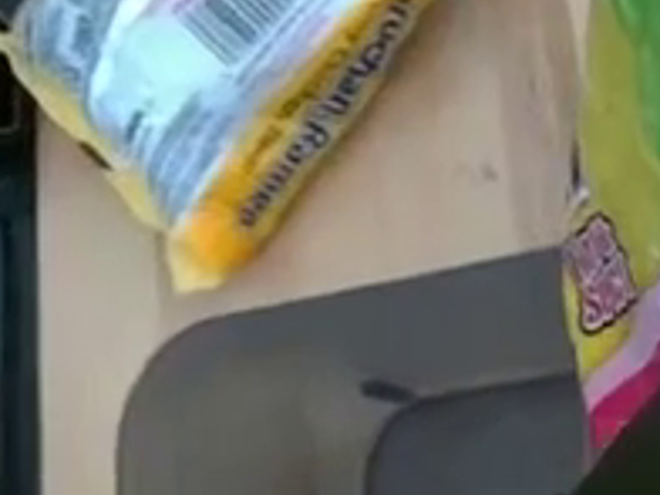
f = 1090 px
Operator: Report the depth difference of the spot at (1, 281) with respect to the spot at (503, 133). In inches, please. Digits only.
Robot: 3.4
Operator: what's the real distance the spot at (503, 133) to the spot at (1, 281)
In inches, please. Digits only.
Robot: 6.9
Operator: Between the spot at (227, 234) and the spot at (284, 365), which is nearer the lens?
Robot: spot at (284, 365)
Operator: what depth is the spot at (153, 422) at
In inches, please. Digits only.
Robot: 9.3
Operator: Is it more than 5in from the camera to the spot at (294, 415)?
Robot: yep
